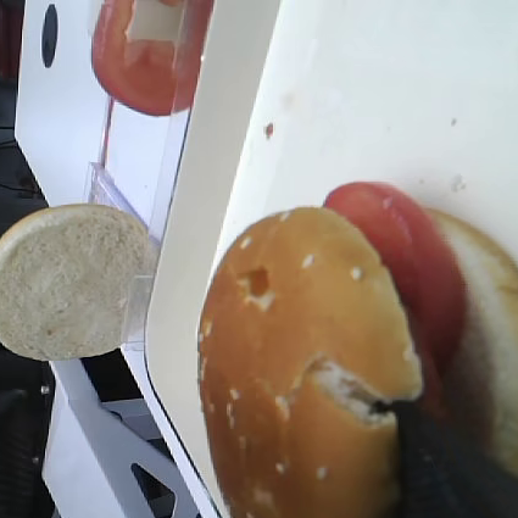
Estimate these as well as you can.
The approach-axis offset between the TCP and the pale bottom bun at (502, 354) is 0.018 meters.
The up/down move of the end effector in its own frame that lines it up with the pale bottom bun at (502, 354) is 0.009 meters up.
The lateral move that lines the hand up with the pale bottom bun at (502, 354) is 0.067 meters right.
